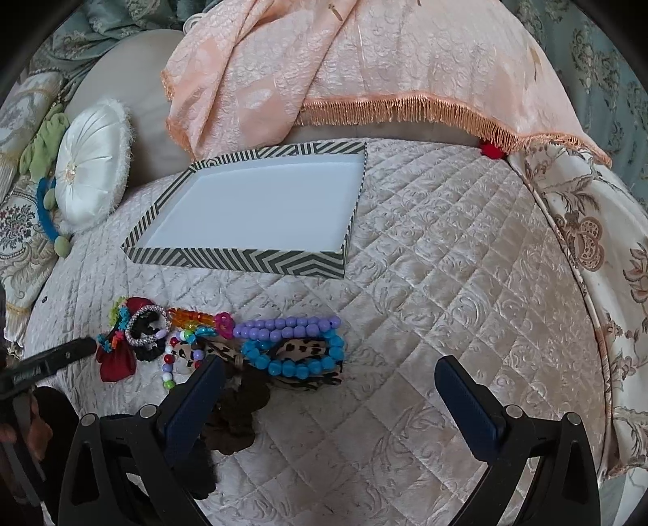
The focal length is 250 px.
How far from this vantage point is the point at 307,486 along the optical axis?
13.1 cm

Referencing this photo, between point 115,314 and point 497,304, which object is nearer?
point 497,304

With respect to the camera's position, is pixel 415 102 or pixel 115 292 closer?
pixel 115 292

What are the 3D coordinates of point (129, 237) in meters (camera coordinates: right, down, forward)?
(-0.297, -0.075, 0.286)

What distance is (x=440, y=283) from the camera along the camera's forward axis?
0.694 feet

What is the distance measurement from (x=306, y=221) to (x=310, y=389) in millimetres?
186

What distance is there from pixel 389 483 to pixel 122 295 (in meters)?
0.376

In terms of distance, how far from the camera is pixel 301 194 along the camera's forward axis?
31.5 centimetres

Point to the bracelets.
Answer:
(291,344)

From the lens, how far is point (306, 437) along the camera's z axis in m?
0.151

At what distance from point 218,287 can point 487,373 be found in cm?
26.4

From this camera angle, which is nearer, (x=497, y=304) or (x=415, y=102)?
(x=497, y=304)

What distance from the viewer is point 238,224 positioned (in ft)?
0.983

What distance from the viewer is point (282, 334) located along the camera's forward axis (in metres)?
0.177

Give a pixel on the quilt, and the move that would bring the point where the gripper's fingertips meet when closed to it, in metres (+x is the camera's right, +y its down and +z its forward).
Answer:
(445, 304), offset (0.101, -0.022, 0.069)

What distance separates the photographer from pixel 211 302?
23.5 cm

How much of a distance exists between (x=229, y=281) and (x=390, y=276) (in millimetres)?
163

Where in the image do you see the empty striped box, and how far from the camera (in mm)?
(251, 259), 229 mm

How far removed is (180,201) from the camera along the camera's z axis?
0.376 meters

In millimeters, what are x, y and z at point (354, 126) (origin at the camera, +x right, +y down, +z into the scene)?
(53, -305, 400)
